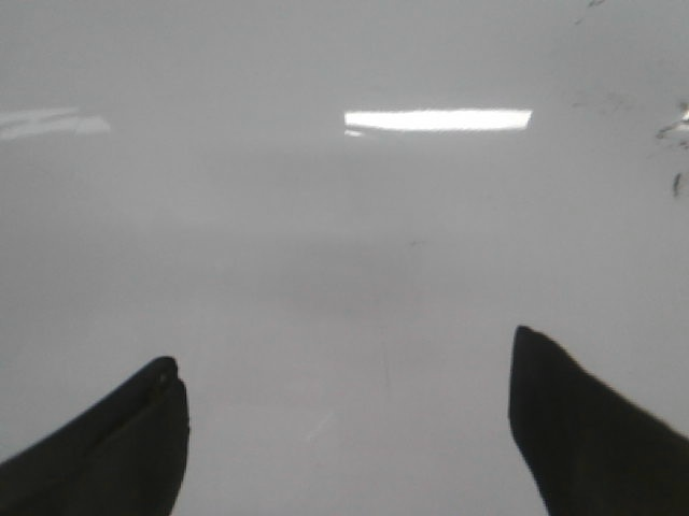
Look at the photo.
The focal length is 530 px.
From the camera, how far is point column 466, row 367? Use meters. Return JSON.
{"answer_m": 0.349}
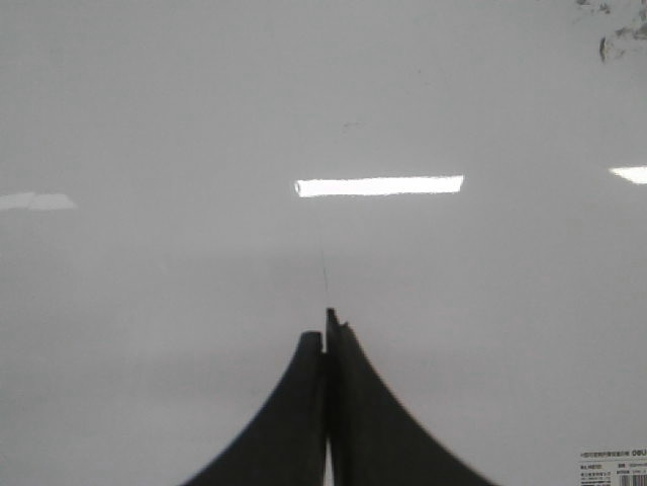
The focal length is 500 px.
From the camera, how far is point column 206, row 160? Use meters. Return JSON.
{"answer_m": 0.316}
